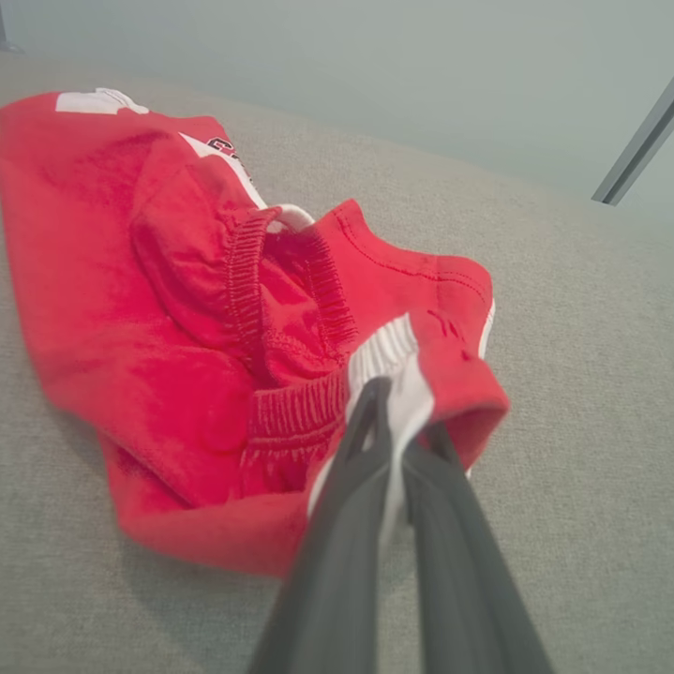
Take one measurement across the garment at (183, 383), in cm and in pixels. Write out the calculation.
Real span ≈ 14.6 cm
Endpoints: (116, 507), (282, 205)
Apparent span = √((282 - 116)² + (507 - 205)²) = 345 px
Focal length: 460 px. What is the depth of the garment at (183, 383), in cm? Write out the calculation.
Distance = focal length · real span / apparent span = 460 · 14.6 / 345 = 19.5 cm
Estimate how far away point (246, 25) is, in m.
0.620
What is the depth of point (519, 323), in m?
0.303
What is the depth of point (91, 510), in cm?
16.6
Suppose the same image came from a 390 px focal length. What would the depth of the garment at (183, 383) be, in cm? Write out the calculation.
Distance = focal length · real span / apparent span = 390 · 14.6 / 345 = 16.5 cm
